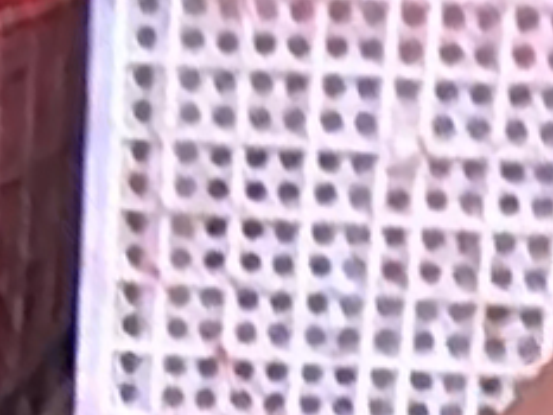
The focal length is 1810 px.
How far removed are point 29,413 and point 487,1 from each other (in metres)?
0.50

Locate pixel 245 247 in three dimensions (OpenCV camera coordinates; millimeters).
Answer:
(-17, 23, 1018)

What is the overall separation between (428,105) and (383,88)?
2.7cm

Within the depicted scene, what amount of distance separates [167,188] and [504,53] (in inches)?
7.79

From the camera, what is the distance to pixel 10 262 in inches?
49.17

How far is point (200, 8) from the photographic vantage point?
0.98 meters

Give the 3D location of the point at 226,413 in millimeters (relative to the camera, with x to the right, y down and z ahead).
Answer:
(-29, 118, 1035)

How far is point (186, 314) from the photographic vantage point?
40.34 inches

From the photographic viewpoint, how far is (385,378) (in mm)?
1036

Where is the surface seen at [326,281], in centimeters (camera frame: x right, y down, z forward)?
(2.8, 4.1, 102.3)

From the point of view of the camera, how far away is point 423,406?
3.423 feet

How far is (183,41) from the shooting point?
3.223 ft

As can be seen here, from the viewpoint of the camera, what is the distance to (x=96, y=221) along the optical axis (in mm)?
1000

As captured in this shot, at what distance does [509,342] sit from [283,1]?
23.0 centimetres

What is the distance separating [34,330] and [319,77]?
39.6 cm

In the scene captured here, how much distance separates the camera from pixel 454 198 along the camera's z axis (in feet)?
3.33

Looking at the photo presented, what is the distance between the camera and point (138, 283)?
1018 millimetres
